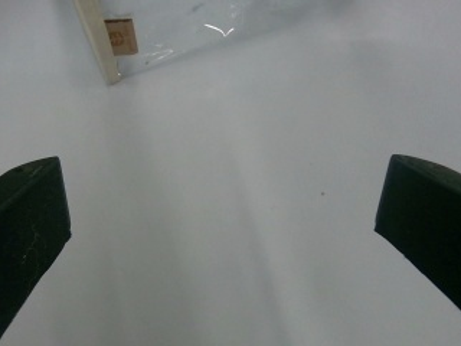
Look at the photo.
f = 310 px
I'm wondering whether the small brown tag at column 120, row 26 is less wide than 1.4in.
Yes.

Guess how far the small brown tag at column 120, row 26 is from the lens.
20.0cm.

